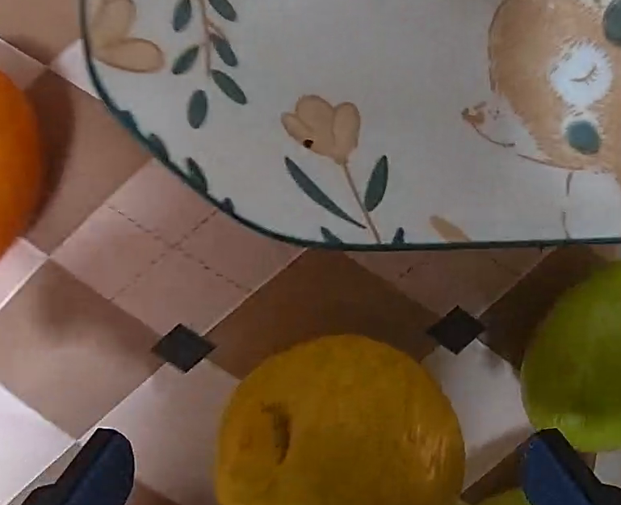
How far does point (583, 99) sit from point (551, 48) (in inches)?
0.77

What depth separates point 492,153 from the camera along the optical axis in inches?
5.29

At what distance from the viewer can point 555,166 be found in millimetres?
135

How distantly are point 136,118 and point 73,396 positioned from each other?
9.0 cm

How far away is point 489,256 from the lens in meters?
0.147

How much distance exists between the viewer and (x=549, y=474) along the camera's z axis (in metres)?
0.090

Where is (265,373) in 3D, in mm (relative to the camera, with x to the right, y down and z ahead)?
(-10, 27, 108)

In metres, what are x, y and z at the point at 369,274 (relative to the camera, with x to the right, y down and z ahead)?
(0.017, 0.006, 0.145)

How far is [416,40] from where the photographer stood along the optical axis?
0.134 m

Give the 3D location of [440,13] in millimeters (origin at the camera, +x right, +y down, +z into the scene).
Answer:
(38, -73, 134)

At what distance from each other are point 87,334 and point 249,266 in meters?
0.055

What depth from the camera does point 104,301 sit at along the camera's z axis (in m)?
0.140

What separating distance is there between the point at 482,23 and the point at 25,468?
0.693 ft

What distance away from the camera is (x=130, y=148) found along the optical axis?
13.8cm

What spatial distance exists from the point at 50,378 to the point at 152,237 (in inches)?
2.29

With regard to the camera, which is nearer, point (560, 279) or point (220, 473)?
point (220, 473)

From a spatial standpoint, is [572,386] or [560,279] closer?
[572,386]

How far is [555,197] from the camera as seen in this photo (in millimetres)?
128

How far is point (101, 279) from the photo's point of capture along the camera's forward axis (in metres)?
0.140

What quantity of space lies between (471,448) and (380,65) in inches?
4.91
